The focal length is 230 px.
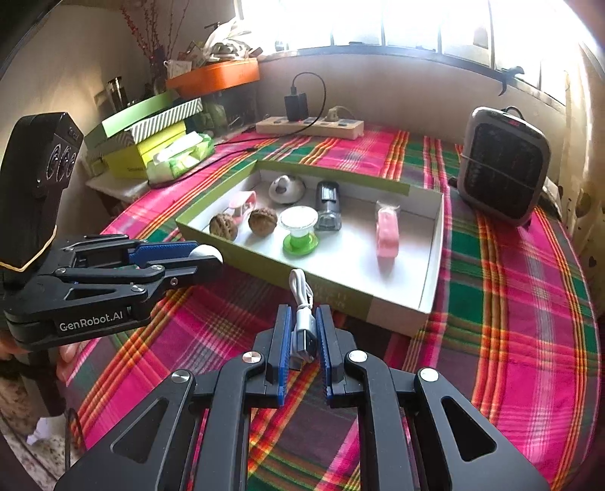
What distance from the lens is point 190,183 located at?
36.4 cm

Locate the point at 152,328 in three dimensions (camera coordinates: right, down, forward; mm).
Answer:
(-134, 68, 171)

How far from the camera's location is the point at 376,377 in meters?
0.07

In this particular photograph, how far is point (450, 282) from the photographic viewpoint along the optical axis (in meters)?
0.17

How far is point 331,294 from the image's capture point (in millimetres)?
156

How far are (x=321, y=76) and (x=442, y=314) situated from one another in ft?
2.05

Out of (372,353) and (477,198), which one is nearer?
(372,353)

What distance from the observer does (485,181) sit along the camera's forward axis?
8.06 inches

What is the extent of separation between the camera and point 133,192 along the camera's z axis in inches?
15.59

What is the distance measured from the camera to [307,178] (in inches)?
10.99

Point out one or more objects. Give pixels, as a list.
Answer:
- white USB cable (303, 313)

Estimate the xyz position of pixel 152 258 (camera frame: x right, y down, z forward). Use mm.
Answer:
(-110, 4, 146)

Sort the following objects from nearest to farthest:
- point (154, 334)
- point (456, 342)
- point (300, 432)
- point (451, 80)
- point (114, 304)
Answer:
point (114, 304) < point (300, 432) < point (456, 342) < point (154, 334) < point (451, 80)

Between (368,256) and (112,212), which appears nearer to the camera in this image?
(368,256)

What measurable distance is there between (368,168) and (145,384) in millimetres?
377

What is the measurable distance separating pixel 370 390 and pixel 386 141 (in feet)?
1.54

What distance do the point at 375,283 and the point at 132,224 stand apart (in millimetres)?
360

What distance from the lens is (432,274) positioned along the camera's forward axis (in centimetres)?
15.4
